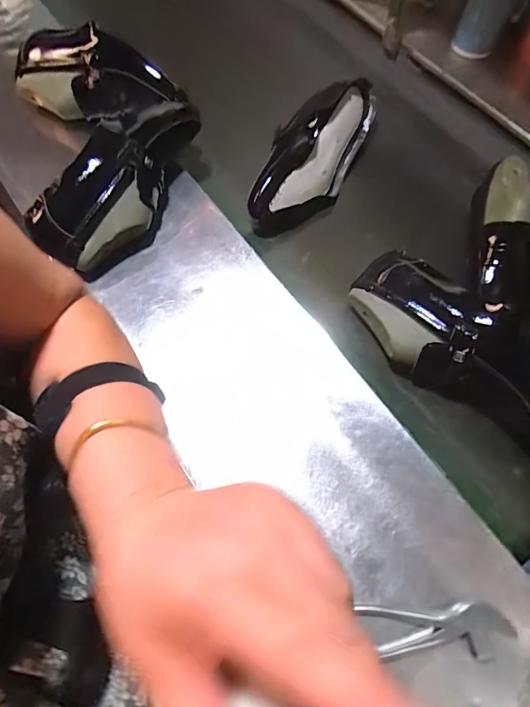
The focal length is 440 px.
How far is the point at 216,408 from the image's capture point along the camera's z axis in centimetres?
51.6

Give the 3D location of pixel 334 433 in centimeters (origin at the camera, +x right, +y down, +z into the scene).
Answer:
(7.8, 9.0, 49.1)

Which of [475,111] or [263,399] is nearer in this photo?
[263,399]

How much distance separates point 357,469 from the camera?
47.1 centimetres

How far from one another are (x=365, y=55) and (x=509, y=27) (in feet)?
0.84

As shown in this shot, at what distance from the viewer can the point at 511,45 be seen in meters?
0.82

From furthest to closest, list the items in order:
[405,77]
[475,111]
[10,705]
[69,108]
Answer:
[405,77]
[475,111]
[69,108]
[10,705]

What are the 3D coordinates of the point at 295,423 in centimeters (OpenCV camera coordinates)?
(3.4, 8.0, 49.9)

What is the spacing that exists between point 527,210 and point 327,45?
510 millimetres

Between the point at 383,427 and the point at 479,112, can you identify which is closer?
the point at 383,427

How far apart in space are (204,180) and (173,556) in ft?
1.91

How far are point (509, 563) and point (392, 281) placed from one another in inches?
12.79

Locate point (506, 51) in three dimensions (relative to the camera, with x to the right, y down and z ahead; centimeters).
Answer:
(44.0, -55.1, 82.8)

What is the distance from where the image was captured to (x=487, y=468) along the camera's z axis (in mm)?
502

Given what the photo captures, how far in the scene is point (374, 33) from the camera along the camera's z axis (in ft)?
2.67

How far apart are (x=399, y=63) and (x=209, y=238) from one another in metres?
0.52

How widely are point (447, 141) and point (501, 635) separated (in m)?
0.70

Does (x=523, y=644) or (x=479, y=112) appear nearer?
(x=523, y=644)

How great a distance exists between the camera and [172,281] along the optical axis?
22.13 inches

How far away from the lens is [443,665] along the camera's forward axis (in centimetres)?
39.4

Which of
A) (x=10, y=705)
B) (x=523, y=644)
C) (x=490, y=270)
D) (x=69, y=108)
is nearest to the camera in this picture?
(x=10, y=705)

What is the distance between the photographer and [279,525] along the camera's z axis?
183mm

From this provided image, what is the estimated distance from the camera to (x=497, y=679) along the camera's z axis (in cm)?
39.1
